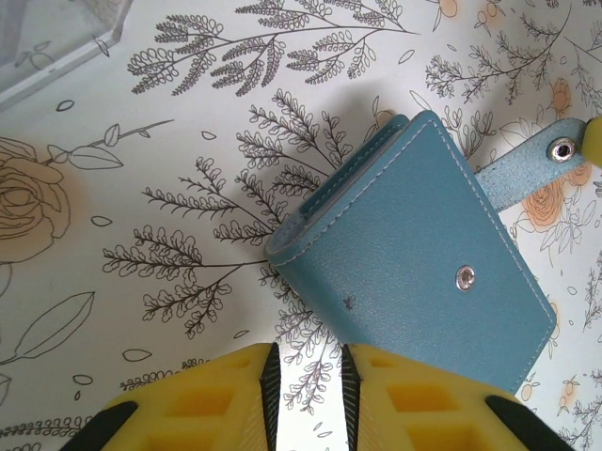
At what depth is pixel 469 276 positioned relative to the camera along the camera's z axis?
123mm

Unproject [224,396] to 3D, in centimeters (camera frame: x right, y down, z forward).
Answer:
(-1.5, 3.1, 6.7)

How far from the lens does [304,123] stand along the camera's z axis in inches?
4.86

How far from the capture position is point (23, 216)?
0.087 m

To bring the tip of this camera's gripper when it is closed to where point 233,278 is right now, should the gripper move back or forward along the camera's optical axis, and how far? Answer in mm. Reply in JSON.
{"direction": "forward", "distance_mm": 17}

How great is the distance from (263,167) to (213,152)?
16 mm

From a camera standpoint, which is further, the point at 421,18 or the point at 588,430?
the point at 588,430

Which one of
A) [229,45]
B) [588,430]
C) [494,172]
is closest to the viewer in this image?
[229,45]

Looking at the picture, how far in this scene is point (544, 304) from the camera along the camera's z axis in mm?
142

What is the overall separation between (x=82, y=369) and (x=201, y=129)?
72 mm

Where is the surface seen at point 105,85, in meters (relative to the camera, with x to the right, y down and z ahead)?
(-0.052, -0.037, 0.095)

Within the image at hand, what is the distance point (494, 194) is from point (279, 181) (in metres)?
0.090

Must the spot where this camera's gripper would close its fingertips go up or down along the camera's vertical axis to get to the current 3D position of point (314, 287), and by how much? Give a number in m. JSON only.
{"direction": "up", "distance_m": 0.017}

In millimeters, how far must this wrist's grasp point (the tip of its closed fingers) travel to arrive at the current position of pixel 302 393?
35

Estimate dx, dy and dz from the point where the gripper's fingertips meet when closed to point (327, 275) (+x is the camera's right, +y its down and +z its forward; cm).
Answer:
(0.5, -2.1, 0.7)

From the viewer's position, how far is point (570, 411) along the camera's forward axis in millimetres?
200

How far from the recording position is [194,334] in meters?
0.105

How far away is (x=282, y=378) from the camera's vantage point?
0.118 metres

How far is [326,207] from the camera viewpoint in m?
0.104

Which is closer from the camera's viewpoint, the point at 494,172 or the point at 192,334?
the point at 192,334

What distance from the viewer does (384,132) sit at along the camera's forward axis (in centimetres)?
13.1

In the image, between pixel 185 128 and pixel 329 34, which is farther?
pixel 329 34

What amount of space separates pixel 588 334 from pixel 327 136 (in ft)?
0.655

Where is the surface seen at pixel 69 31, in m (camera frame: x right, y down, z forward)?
(-0.059, -0.049, 0.092)

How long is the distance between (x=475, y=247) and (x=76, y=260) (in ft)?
0.395

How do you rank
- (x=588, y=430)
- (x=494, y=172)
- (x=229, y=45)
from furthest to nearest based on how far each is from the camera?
(x=588, y=430) → (x=494, y=172) → (x=229, y=45)
